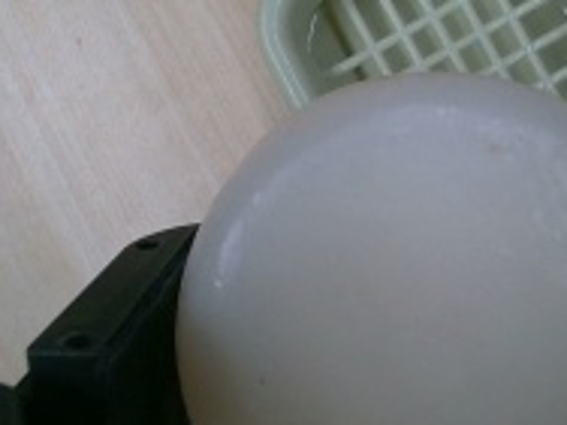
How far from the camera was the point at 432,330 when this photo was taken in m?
0.068

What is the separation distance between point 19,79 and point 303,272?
0.157 meters

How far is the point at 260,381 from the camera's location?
74 mm

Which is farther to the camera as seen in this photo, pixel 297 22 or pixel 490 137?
pixel 297 22

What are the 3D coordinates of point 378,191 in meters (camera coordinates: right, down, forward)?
(0.010, -0.002, 0.069)

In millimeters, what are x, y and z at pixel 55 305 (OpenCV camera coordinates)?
(-66, 28, 202)

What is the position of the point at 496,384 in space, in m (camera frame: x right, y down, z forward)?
(0.023, 0.019, 0.068)

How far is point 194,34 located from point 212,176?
0.041 m

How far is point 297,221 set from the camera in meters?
0.071

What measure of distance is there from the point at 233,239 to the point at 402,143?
2.2 centimetres

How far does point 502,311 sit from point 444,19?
113 millimetres

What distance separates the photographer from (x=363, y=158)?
0.229ft

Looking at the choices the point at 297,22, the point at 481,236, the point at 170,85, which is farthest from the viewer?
the point at 170,85

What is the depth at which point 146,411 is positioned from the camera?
7.6 centimetres

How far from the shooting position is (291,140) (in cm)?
7.4

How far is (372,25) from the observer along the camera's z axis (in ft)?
0.552

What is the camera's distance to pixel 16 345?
0.205m

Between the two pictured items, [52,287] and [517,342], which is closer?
[517,342]

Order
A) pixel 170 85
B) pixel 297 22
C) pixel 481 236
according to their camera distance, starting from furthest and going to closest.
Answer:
pixel 170 85, pixel 297 22, pixel 481 236

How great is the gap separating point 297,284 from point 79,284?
0.143 m

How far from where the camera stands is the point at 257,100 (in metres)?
0.189

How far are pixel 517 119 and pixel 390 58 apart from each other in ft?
0.336

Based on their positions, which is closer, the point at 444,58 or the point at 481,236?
the point at 481,236
